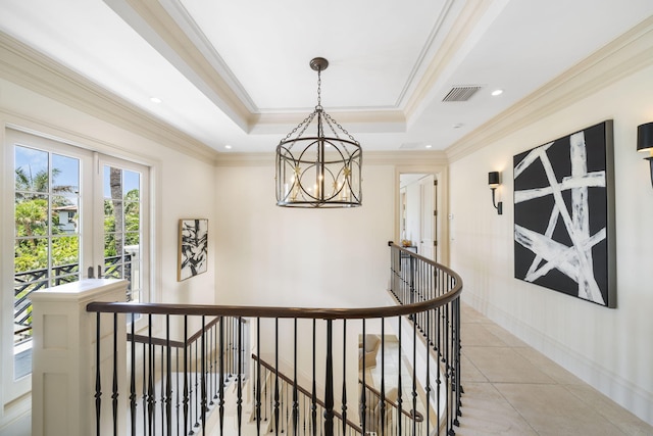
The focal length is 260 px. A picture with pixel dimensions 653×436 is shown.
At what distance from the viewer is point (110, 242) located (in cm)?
290

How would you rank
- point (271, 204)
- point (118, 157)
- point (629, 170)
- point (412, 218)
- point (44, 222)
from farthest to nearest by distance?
point (412, 218) > point (271, 204) > point (118, 157) > point (44, 222) > point (629, 170)

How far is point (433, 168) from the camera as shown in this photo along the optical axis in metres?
4.88

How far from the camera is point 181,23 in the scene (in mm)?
2064

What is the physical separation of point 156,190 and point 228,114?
1389mm

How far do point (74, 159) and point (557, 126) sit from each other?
4.54m

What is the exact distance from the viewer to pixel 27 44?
6.17 ft

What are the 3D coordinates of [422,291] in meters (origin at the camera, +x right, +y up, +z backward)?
(1.38, -1.05, -3.79)

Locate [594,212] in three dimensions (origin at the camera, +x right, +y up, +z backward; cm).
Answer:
(207, 4, -204)

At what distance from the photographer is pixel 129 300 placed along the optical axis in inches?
125

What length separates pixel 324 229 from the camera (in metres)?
4.96

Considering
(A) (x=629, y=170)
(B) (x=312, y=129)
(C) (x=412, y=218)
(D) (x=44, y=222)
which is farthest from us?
(C) (x=412, y=218)

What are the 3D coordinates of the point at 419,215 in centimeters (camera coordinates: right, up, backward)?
(232, 5, -655)

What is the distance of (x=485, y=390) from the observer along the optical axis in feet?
6.93

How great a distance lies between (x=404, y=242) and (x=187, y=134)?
6350mm

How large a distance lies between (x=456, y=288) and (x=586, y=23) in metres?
1.90

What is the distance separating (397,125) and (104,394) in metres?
4.01

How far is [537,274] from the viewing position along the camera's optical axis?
2.61 metres

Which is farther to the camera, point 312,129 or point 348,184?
point 312,129

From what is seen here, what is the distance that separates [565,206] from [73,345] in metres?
3.74

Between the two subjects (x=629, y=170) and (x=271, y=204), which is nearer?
(x=629, y=170)

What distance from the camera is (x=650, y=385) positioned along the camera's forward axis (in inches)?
69.1
